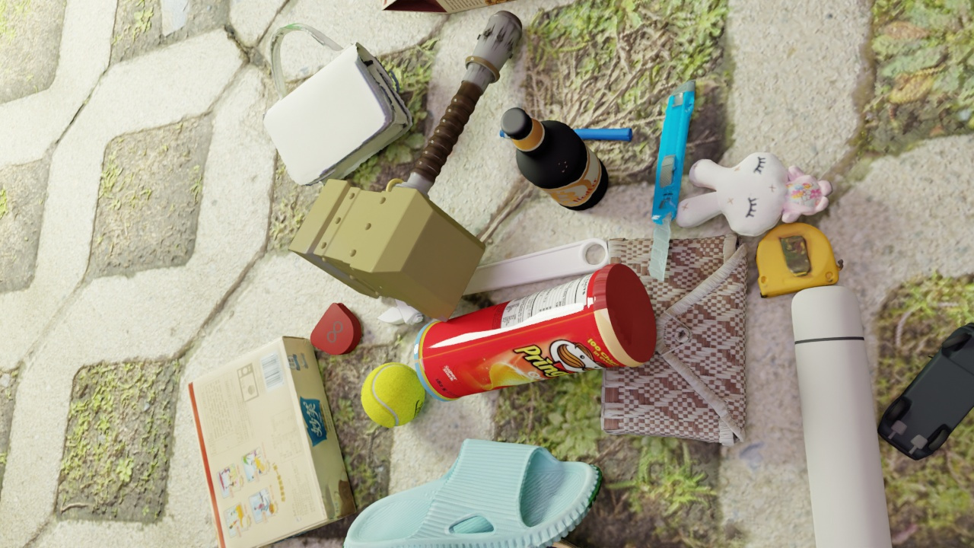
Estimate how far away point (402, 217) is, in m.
0.664
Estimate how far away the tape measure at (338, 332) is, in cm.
79.0
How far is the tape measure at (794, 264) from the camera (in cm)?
59.7
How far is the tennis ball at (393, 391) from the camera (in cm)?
72.1
